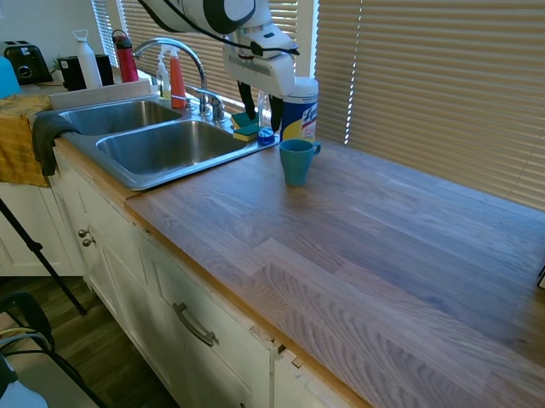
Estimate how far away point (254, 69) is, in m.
0.667
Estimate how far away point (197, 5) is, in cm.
50.6
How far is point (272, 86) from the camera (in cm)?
64.6
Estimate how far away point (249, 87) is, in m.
0.746
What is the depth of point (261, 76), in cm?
65.9
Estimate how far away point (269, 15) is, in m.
0.605
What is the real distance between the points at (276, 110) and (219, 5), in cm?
24.0
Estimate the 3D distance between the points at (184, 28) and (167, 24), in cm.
3.6
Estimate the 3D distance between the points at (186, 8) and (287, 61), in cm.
19.0
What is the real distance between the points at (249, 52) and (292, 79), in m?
0.093
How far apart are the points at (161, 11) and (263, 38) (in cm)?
17.6
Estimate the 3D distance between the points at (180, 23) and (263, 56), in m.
0.148
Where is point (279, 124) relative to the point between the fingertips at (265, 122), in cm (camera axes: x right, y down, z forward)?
3.3, 1.2, -3.6
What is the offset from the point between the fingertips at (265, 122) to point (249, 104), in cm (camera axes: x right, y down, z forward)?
-3.5, -4.3, -0.3
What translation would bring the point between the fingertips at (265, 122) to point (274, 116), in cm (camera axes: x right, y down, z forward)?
2.1, 0.3, -6.3
